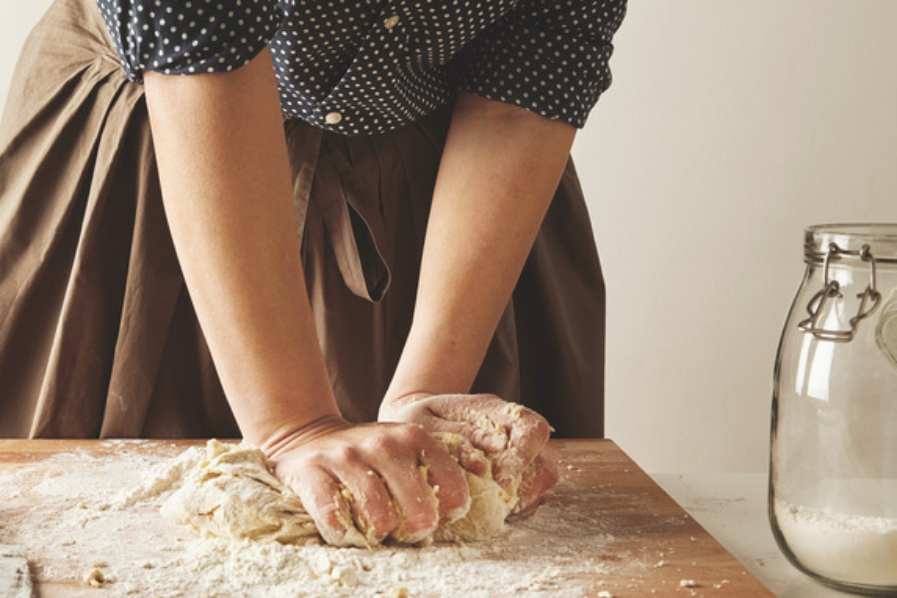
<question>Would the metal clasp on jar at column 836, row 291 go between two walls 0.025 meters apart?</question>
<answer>No</answer>
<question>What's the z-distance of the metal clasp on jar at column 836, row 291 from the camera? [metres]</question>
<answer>1.32 meters</answer>
